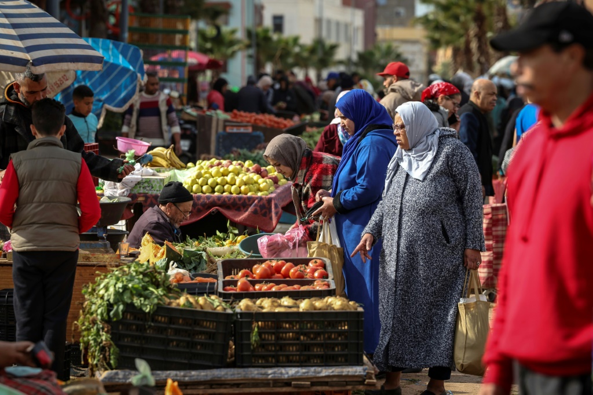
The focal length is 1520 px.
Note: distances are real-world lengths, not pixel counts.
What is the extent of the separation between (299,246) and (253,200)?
486cm

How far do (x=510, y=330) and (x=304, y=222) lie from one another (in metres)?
6.87

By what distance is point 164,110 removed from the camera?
23.1 m

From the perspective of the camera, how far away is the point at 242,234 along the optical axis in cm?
1622

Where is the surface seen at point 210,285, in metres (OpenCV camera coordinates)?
(-0.56, 0.57, 9.88)

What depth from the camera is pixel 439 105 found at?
14.3m

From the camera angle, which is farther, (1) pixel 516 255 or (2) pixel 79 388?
(2) pixel 79 388

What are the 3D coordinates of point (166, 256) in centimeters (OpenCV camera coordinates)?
(-95, 43, 1114)

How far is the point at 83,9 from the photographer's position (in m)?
33.2

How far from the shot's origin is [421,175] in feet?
30.7

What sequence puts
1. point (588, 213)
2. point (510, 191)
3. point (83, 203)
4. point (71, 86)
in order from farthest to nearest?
point (71, 86), point (83, 203), point (510, 191), point (588, 213)

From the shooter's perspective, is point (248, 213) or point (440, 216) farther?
point (248, 213)

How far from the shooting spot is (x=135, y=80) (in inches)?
844

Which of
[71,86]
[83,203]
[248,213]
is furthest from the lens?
[71,86]

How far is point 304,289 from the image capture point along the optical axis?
8.89m

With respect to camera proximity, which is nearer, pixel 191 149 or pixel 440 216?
pixel 440 216

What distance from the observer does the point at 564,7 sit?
4677 millimetres

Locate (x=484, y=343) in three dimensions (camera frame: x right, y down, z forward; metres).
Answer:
(1.16, 0.90, 9.33)

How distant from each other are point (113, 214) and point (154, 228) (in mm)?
1506

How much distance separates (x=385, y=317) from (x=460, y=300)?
0.51 meters

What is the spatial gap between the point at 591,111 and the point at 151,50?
2657 centimetres

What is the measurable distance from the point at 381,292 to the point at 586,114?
532cm

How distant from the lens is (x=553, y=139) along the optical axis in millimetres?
4677
